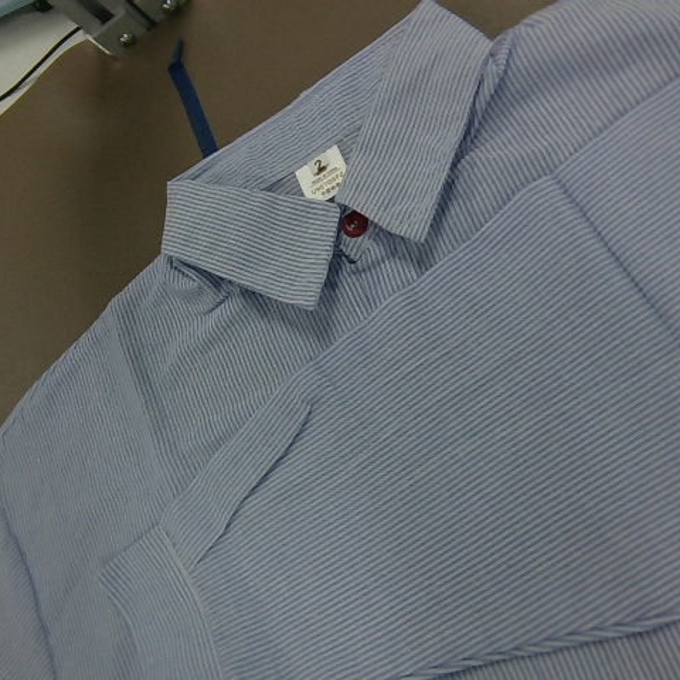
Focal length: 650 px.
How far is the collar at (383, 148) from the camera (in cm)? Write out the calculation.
True size: about 15.4 cm
Edges: (212, 271), (478, 81)
Size in the image = sqrt((478 - 212)^2 + (271 - 81)^2) = 327 px
Distance = focal length * true size / size in the image = 650 * 15.4 / 327 = 30.6 cm
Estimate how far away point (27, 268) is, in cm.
41.1
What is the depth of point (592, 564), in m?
0.25
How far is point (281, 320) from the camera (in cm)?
33.1
